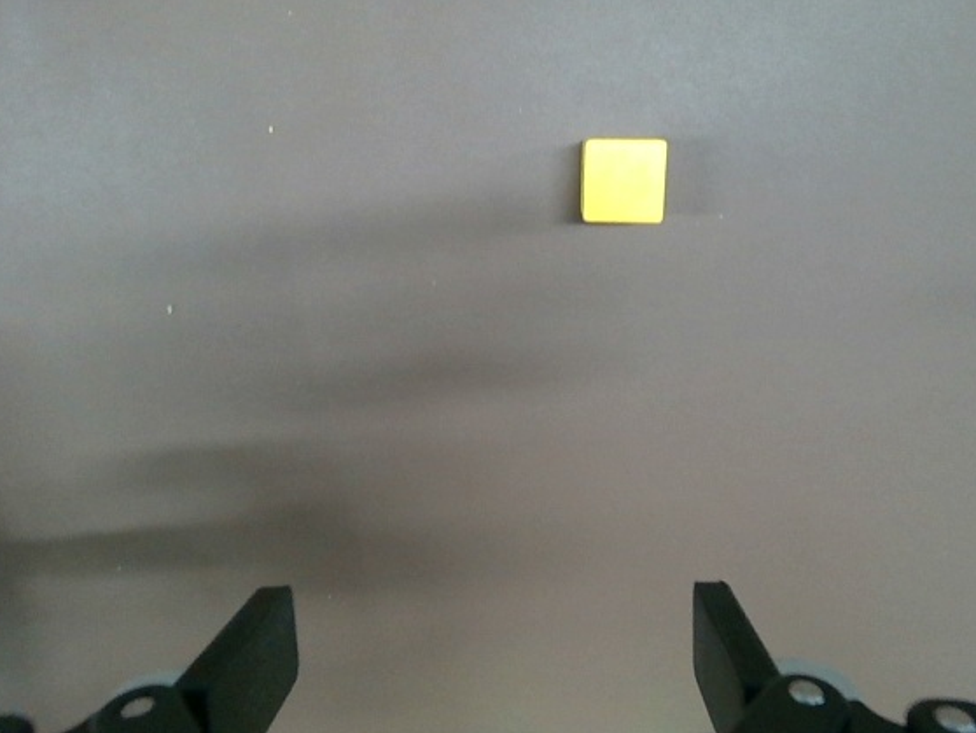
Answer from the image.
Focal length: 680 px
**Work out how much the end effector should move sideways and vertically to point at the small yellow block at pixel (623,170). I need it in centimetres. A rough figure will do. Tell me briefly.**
Slide 7 cm to the right and 14 cm up.

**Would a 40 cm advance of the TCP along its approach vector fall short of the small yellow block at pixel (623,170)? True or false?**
false

